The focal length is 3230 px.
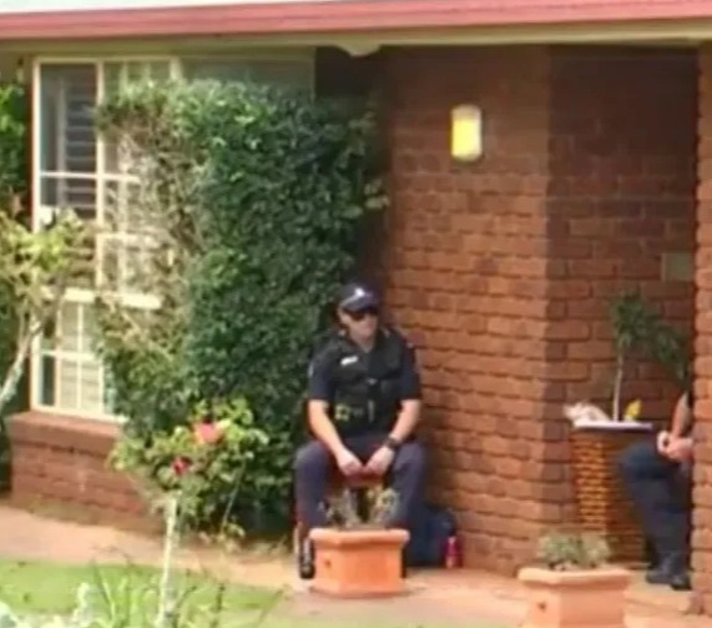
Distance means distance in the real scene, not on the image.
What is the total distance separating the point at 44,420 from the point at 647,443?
4.45 m

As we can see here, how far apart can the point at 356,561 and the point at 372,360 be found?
1.18 meters

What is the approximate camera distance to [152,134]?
15.9m

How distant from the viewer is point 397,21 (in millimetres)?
14297

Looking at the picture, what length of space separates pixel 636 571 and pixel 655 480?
688 millimetres

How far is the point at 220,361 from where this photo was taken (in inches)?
617

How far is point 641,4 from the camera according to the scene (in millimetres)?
12834

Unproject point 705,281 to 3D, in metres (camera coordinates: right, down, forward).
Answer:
(1.47, -0.14, 13.57)

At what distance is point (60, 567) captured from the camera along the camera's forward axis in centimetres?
1525

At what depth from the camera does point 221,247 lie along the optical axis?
614 inches

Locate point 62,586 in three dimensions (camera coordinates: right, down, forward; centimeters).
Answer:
(-131, 122, 1448)

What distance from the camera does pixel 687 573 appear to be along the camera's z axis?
46.8ft

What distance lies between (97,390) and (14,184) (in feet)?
4.36

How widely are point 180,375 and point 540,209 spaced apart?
7.03ft

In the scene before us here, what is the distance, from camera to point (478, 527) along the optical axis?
15.3 meters

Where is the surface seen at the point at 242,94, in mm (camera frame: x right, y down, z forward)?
(-548, -1059, 15588)

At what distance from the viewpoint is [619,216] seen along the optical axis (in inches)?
588

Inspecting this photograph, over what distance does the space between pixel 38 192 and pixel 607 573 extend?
580 cm
